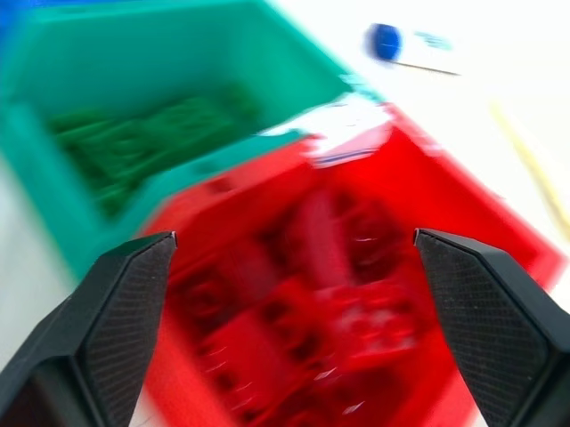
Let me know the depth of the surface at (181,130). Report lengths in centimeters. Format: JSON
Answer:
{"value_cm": 20.2}
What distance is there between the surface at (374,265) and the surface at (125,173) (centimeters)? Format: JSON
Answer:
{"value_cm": 13.5}
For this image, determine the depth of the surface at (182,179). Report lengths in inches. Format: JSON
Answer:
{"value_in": 5.0}
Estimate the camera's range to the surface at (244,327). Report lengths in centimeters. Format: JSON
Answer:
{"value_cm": 14.9}
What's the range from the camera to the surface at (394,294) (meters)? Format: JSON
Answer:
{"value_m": 0.161}
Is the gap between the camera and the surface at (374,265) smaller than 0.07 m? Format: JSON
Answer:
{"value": false}
